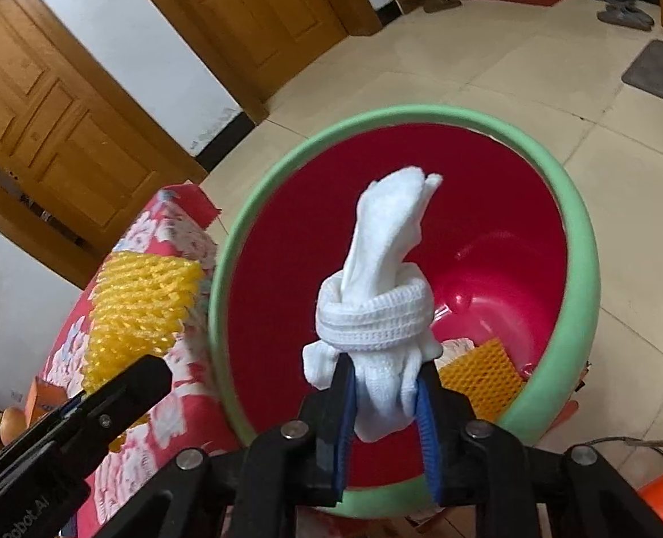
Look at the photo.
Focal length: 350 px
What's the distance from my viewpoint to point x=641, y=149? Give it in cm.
~59.2 centimetres.
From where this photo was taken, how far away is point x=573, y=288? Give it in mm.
~101 millimetres.
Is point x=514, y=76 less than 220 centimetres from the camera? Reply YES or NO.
YES.
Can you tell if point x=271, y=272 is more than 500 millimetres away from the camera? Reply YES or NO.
NO.
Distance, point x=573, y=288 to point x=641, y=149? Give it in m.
~0.910 metres.
